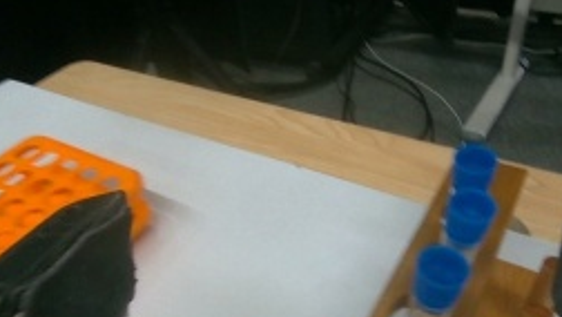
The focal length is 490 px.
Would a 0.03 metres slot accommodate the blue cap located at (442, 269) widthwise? yes
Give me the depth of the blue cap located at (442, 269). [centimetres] That's 15.4 centimetres.
